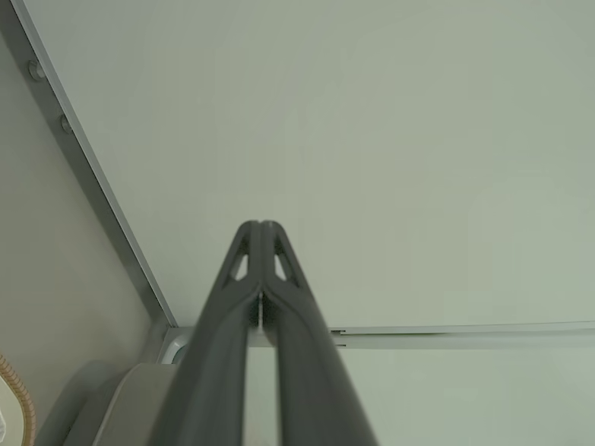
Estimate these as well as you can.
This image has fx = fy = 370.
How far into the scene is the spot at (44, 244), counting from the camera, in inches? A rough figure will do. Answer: 23in.
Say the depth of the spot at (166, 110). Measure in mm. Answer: 573mm.
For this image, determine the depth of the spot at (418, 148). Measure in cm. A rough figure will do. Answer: 60cm.
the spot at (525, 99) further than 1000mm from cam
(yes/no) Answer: No.
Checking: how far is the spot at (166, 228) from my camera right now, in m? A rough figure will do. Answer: 0.72m.
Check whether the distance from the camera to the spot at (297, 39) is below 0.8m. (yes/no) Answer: Yes.
